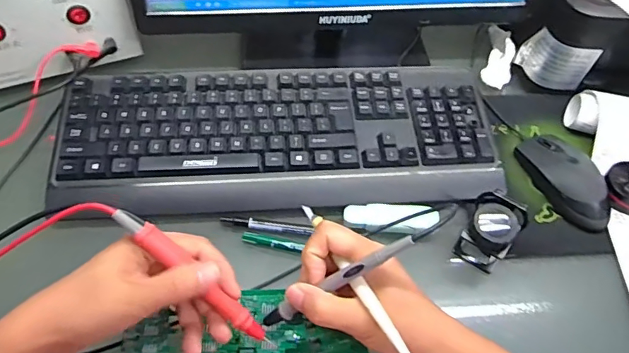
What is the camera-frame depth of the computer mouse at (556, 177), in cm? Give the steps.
Edges: (528, 137), (603, 230)
Physical size parallel to the image plane ~ 12.1 cm
Apparent size = sqrt((603 - 528)**2 + (230 - 137)**2) = 119 px
Focal length ~ 480 px
Distance = focal length * physical size / apparent size = 480 * 12.1 / 119 = 48.8 cm
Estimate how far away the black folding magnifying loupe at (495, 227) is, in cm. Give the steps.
Edges: (505, 194), (467, 263)
Physical size parallel to the image plane ~ 7.0 cm
Apparent size = sqrt((505 - 467)**2 + (263 - 194)**2) = 79 px
Distance = focal length * physical size / apparent size = 480 * 7.0 / 79 = 42.5 cm
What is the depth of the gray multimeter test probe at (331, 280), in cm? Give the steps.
Edges: (262, 324), (413, 241)
Physical size parallel to the image plane ~ 11.7 cm
Apparent size = sqrt((413 - 262)**2 + (324 - 241)**2) = 172 px
Distance = focal length * physical size / apparent size = 480 * 11.7 / 172 = 32.7 cm
